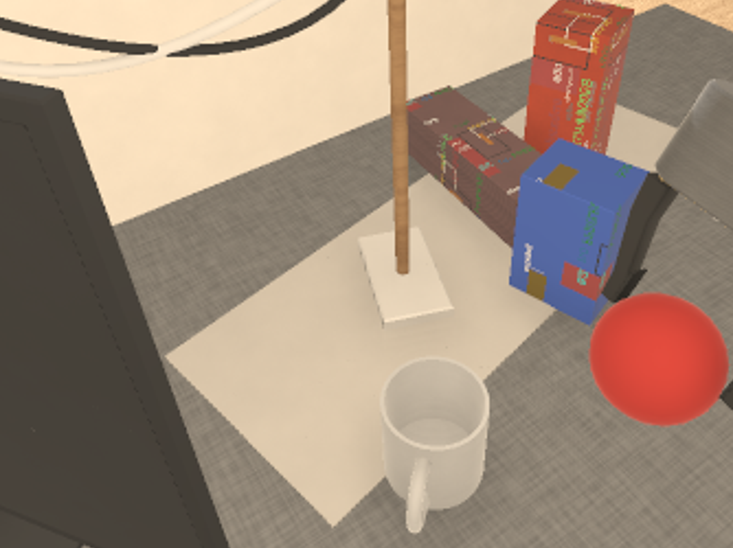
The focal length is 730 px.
The camera's distance to the box at pixel (x=571, y=226) comes out to 60cm.
The camera depth at the surface at (x=538, y=165) is 61cm.
Of the surface at (x=290, y=533) and the surface at (x=350, y=33), the camera is farther from the surface at (x=350, y=33).
The mug at pixel (x=433, y=417) sits 60cm from the camera.
The distance from the camera to the surface at (x=209, y=226) is 79cm.
The surface at (x=505, y=99) sits 93cm from the camera.
The distance from the box at pixel (x=571, y=226) to the surface at (x=505, y=99) is 38cm.
From the lens, the surface at (x=571, y=459) is about 58cm away.
